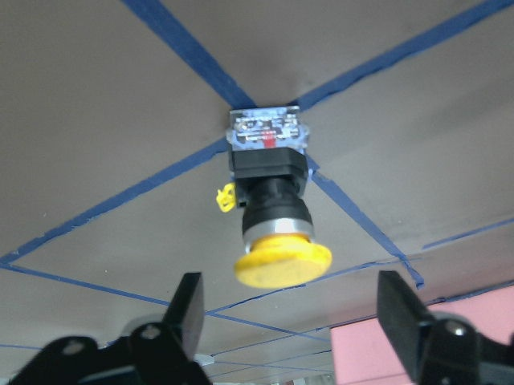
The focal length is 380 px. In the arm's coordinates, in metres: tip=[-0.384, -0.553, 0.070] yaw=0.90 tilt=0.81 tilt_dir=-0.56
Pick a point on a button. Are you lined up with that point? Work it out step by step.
Button: pixel (277, 201)
Spot straight below the gripper: (290, 282)
Gap right in the picture ≈ -0.003 m
Gap up in the picture ≈ 0.033 m
Picture right, in the arm's axes = (cos(yaw), sin(yaw)) = (cos(0.90), sin(0.90)) = (0.622, 0.783)
Picture up, in the arm's axes = (-sin(yaw), cos(yaw)) = (-0.783, 0.622)
Move = gap right · picture right + gap up · picture up = -0.003 · (0.622, 0.783) + 0.033 · (-0.783, 0.622) = (-0.028, 0.018) m
Goal = tip + move = (-0.384, -0.553) + (-0.028, 0.018) = (-0.412, -0.535) m
Length of the move = √((-0.028)² + 0.018²) = 0.033 m
Lined up (within 0.02 m)? 0.033 ≥ 0.02, so no
